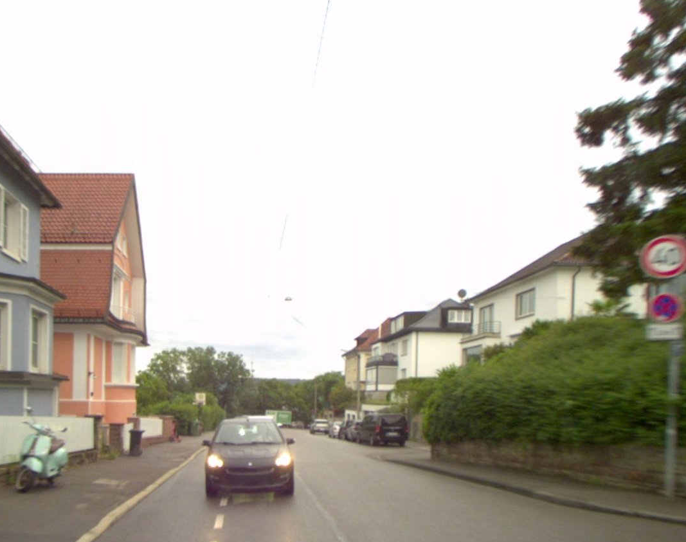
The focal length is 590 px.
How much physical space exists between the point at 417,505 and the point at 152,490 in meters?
5.38

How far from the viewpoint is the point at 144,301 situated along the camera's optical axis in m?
30.8

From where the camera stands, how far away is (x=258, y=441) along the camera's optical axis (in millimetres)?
12517

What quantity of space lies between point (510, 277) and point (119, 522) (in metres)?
43.4

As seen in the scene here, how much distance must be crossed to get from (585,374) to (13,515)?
10.4 metres

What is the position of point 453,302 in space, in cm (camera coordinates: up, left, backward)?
(-395, -1177, -6996)

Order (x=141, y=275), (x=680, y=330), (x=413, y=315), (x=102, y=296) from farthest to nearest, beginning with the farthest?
1. (x=413, y=315)
2. (x=141, y=275)
3. (x=102, y=296)
4. (x=680, y=330)

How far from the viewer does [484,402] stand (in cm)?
1493

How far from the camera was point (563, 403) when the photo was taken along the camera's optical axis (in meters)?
11.5

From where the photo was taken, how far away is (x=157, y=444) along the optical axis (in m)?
25.6

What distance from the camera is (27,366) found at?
41.9 feet

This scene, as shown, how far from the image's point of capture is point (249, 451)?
11355 millimetres

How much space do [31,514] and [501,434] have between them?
10.7 metres

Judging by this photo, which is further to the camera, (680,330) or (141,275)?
(141,275)

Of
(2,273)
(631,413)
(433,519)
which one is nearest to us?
(433,519)

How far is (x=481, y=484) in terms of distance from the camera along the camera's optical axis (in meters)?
12.1

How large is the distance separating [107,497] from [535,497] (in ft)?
25.4

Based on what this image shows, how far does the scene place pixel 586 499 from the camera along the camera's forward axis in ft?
32.5

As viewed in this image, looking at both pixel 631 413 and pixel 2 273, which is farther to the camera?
pixel 2 273

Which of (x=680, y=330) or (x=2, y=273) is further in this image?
(x=2, y=273)

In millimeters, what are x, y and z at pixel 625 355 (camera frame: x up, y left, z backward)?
(-1609, -4909, -11456)

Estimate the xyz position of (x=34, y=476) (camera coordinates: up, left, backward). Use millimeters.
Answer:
(-3283, 5118, -8549)

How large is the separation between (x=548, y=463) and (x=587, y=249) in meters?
5.10
